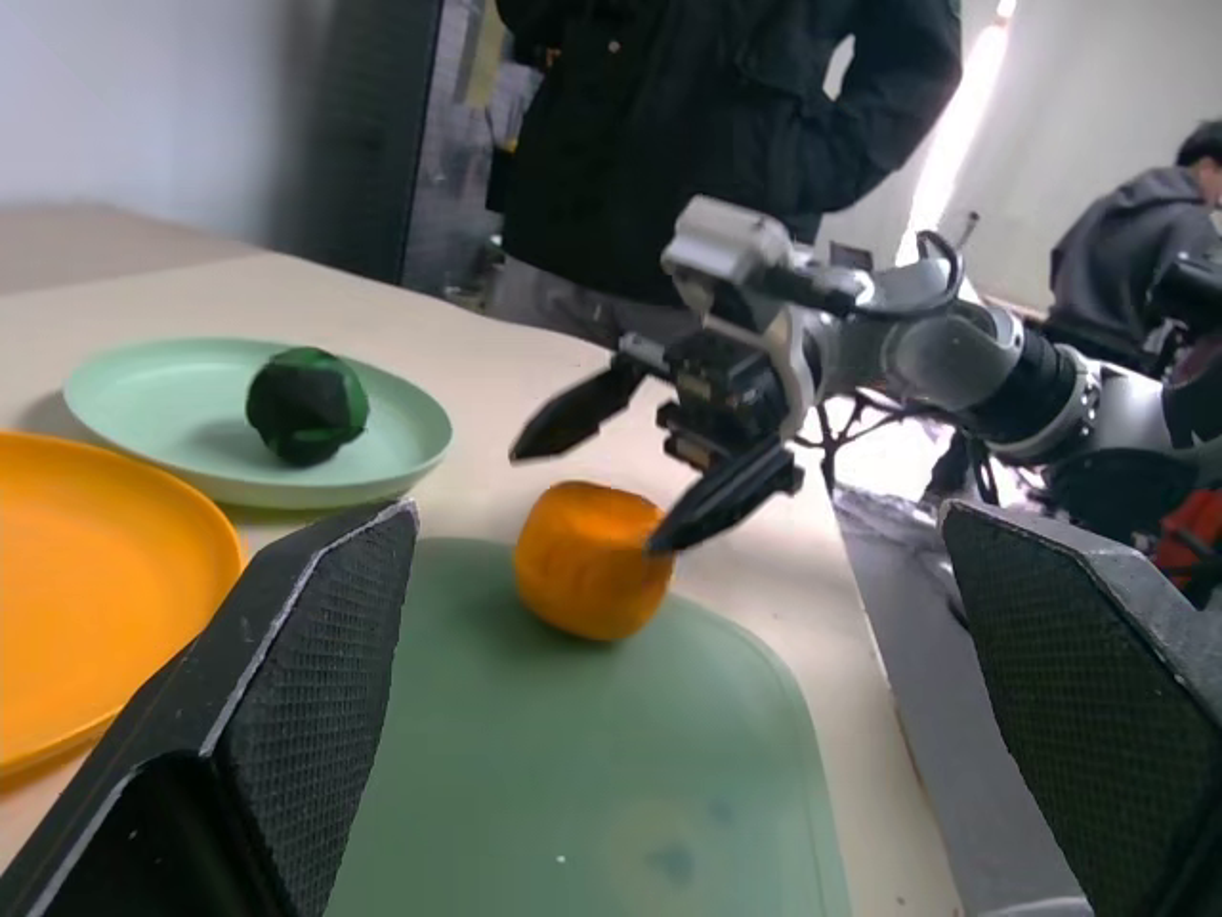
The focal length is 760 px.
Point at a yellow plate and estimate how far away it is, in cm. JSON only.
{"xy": [121, 558], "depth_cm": 28.9}
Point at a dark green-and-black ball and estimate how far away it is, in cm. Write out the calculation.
Pixel: (308, 402)
Opposite edges: (272, 357), (339, 448)
Span in pixels = √((339 − 272)² + (448 − 357)²) = 113 px
True span ≈ 5.7 cm
Distance = focal length × true span / span in pixels = 760 × 5.7 / 113 = 38.3 cm
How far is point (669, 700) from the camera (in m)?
0.31
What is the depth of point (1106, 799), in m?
0.07
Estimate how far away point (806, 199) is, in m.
0.93
